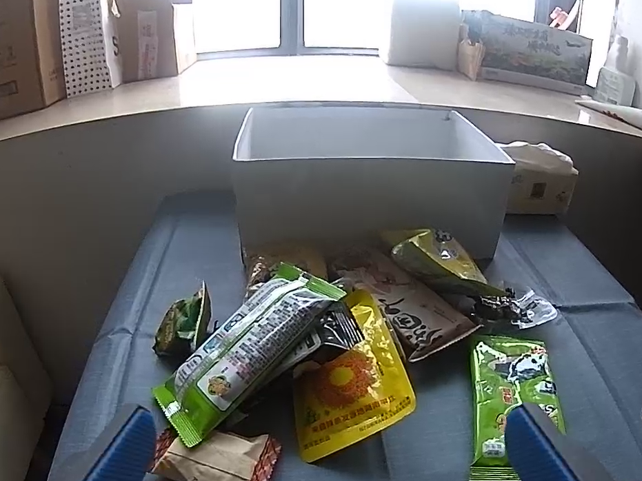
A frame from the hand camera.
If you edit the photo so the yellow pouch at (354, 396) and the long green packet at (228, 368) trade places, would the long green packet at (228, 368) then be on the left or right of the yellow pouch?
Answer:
Right.
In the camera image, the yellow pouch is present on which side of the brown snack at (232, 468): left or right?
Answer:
Right.
